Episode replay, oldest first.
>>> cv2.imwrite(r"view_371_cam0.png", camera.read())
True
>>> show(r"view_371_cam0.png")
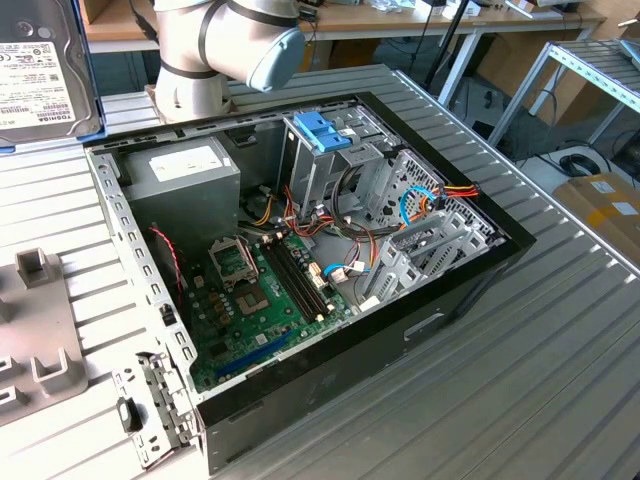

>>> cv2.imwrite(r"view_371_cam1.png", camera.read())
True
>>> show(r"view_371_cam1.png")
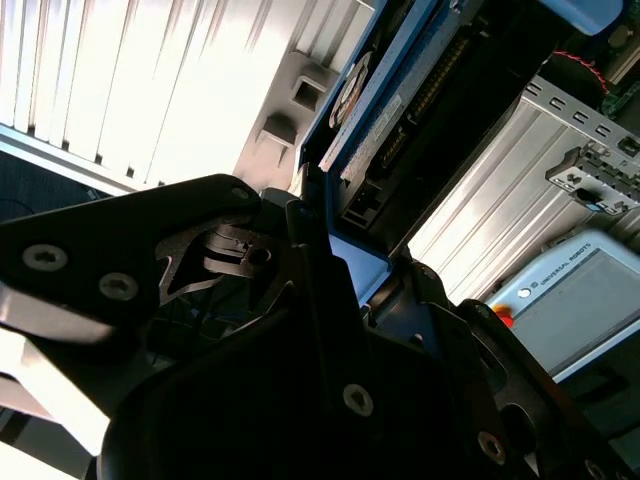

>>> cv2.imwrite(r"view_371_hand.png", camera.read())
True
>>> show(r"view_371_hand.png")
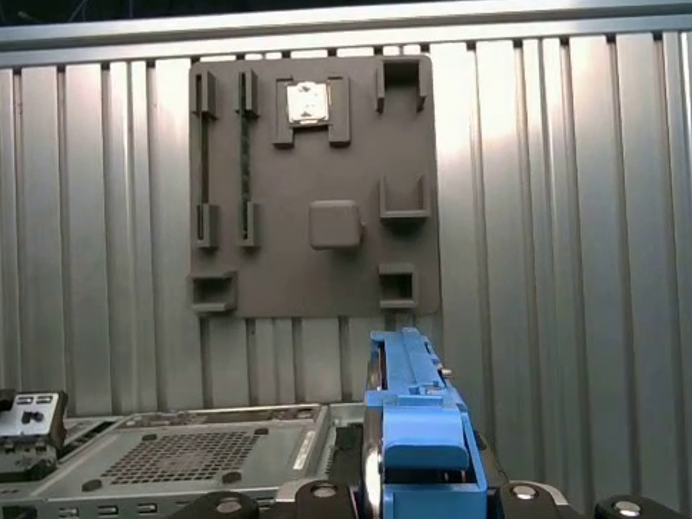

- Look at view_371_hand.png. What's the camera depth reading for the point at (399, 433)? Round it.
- 5 inches.
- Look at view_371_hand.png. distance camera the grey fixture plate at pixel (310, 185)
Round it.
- 19 inches.
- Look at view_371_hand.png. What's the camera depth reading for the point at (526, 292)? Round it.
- 19 inches.
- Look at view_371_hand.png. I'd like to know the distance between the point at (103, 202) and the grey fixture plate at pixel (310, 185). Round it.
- 7 inches.
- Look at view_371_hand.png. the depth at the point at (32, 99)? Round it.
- 20 inches.
